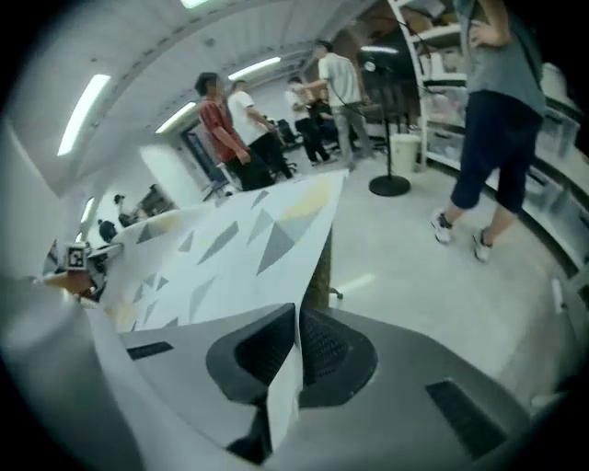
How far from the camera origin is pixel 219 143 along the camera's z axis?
0.976m

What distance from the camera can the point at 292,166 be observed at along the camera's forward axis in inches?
99.87

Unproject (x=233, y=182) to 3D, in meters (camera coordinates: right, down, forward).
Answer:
(-0.955, -0.801, 1.965)

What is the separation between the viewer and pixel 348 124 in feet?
4.397

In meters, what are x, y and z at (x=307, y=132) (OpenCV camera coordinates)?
(0.185, -1.519, 1.803)

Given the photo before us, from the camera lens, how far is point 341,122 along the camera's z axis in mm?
1314

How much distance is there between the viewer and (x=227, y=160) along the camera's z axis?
1.083 m

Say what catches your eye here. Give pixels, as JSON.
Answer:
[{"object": "table leg", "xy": [318, 268]}, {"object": "tablecloth", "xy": [289, 368]}]

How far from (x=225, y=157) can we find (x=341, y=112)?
4.472ft

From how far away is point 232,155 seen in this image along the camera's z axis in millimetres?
1063

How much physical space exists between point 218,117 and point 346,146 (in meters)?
1.421

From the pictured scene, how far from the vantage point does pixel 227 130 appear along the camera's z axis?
0.970m

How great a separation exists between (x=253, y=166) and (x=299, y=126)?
1.208m

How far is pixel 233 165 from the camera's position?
113.2 cm
